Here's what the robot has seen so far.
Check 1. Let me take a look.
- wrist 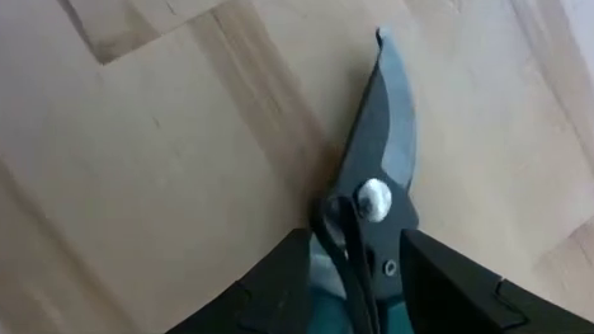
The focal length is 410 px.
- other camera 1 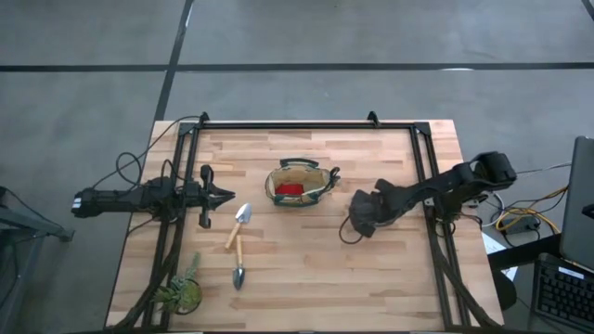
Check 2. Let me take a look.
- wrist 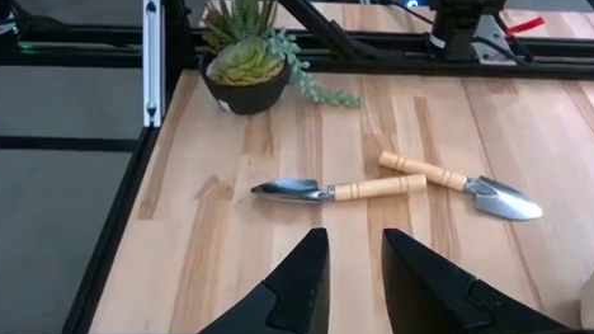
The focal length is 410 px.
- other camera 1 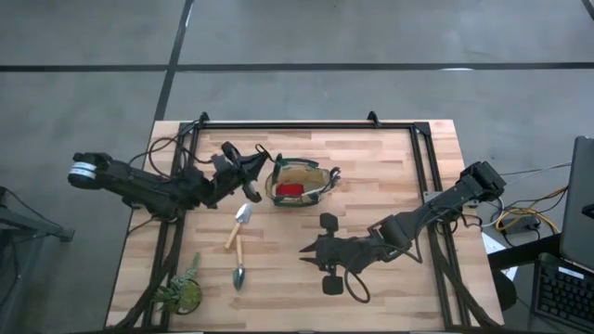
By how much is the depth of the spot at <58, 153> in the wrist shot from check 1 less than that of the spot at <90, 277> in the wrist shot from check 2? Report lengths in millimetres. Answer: 252
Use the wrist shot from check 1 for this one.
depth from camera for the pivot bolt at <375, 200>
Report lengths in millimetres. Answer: 116
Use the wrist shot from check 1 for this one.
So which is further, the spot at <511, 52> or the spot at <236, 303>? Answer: spot at <511, 52>
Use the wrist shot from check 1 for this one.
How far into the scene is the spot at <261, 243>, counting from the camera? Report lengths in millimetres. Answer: 124
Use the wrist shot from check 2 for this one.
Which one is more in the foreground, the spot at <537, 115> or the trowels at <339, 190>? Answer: trowels at <339, 190>
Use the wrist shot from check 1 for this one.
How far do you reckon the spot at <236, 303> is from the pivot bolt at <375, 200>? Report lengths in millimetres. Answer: 60
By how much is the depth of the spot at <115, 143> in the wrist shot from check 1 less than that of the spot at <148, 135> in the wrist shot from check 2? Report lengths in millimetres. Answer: 366
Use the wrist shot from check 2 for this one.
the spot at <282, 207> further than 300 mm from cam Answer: yes
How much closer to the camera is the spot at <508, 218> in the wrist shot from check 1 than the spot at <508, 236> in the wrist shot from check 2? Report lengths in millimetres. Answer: 240
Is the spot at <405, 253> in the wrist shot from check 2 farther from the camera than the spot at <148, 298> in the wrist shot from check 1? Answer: no
